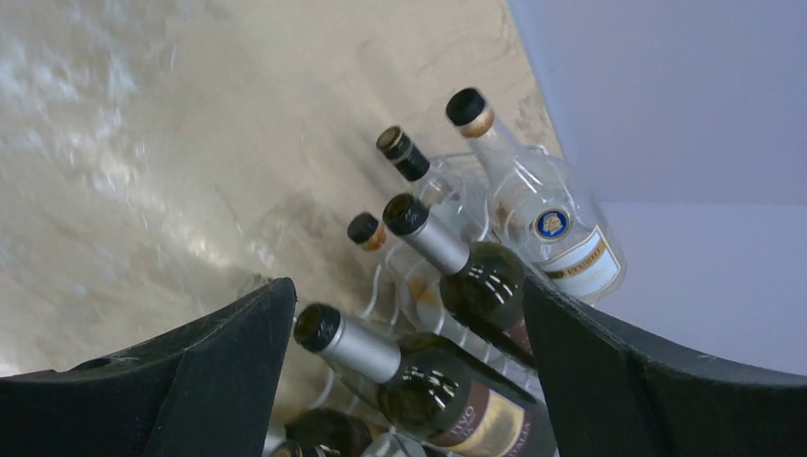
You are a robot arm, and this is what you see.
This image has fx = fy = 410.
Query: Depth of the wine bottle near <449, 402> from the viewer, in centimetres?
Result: 28.0 centimetres
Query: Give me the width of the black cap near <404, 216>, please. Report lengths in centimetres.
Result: 2.8 centimetres
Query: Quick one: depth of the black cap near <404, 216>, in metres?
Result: 0.269 metres
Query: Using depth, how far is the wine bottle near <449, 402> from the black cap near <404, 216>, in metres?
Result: 0.129 metres
